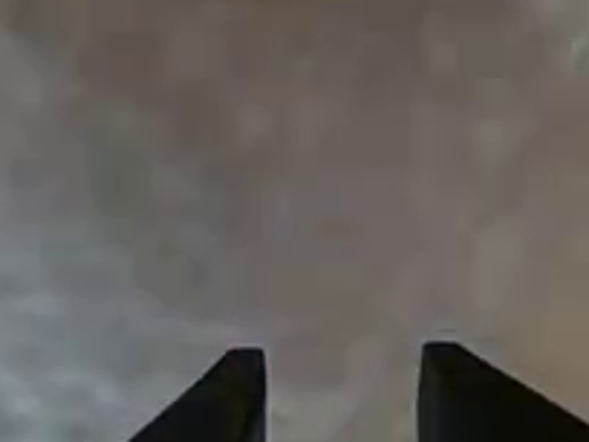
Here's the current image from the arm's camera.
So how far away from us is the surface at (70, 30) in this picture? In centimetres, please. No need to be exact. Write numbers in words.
thirteen centimetres

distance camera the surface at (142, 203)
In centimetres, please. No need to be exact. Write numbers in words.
thirteen centimetres

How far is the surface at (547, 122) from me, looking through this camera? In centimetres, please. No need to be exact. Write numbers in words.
fourteen centimetres

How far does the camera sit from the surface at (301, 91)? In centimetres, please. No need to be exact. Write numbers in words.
fourteen centimetres

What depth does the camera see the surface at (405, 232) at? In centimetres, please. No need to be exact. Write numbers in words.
fourteen centimetres

